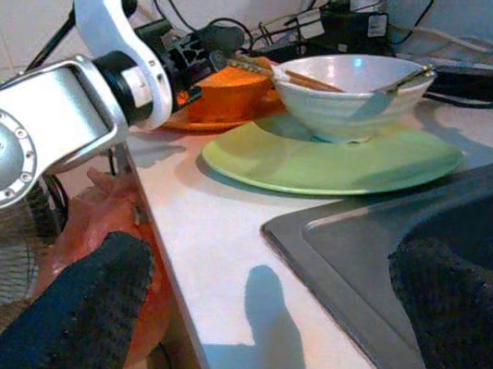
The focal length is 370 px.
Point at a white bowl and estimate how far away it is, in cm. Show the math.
Pixel: (349, 116)
Edges: (282, 98), (419, 98)
Apparent size = 419 - 282 = 137 px
Real size ≈ 12.3 cm
Depth = focal length × real size / apparent size = 370 × 12.3 / 137 = 33.2 cm
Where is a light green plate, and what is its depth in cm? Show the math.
Pixel: (271, 153)
Edges: (206, 147), (455, 168)
Apparent size = √((455 - 206)² + (168 - 147)²) = 250 px
Real size ≈ 22.3 cm
Depth = focal length × real size / apparent size = 370 × 22.3 / 250 = 33.0 cm
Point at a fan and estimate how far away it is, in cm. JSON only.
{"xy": [0, 245], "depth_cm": 51.1}
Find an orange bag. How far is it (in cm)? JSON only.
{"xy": [104, 208], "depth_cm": 47.1}
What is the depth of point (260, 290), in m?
0.21
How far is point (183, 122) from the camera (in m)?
0.45
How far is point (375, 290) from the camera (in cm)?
19.9
